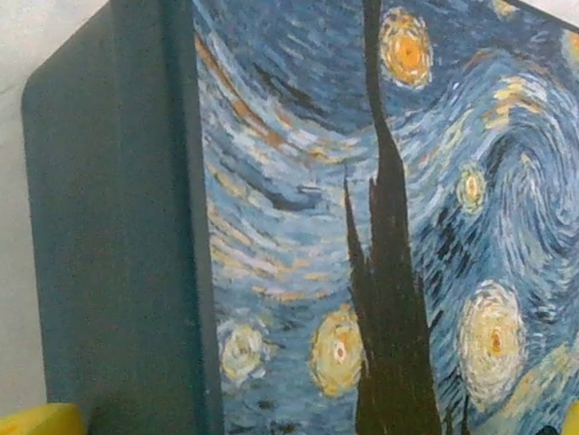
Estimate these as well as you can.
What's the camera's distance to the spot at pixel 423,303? Approximately 0.086 m.
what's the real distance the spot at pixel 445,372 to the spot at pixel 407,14 Approximately 0.061 m.
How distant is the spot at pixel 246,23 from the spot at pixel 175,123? Approximately 0.017 m.
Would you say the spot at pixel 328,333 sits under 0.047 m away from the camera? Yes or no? No.
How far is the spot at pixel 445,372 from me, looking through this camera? Approximately 0.089 m.
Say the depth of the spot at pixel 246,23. Approximately 0.069 m.
